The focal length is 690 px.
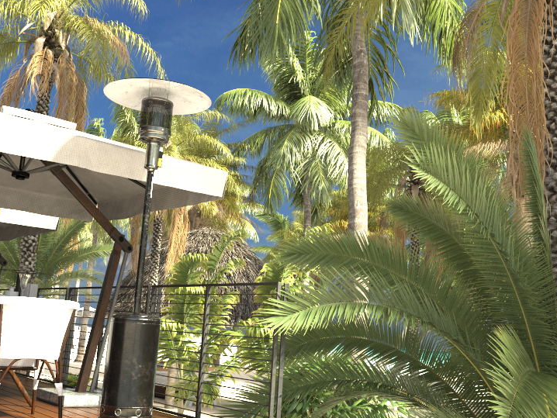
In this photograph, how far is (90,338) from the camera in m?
5.78

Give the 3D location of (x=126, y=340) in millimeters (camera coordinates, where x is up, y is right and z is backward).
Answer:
(-780, -897, -4089)

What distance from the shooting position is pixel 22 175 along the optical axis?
549cm

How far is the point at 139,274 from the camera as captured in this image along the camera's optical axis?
4.29m

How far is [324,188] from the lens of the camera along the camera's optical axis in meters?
29.2

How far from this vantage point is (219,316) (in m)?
15.2

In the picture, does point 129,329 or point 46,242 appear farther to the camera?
point 46,242

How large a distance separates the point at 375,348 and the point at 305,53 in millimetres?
26680

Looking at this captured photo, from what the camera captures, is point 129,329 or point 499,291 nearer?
point 129,329

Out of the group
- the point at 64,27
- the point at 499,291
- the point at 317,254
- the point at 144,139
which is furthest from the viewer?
the point at 64,27

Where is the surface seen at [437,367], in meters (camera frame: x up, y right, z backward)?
(-1.35, 1.36, -5.89)

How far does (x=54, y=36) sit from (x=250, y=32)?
6.33 meters

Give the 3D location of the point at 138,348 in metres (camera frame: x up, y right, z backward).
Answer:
(-0.83, -0.83, -4.09)

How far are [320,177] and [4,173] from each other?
25876 millimetres

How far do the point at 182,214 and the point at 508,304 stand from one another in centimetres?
1685

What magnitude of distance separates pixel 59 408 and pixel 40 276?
53.3ft

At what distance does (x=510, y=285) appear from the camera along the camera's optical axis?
18.1 feet

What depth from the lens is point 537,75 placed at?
286 inches

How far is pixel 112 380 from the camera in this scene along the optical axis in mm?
4069

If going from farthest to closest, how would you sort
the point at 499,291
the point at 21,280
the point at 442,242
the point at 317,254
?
the point at 442,242, the point at 317,254, the point at 499,291, the point at 21,280

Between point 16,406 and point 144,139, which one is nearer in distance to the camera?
point 144,139

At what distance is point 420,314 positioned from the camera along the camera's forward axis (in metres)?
4.92

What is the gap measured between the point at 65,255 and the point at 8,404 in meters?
14.3
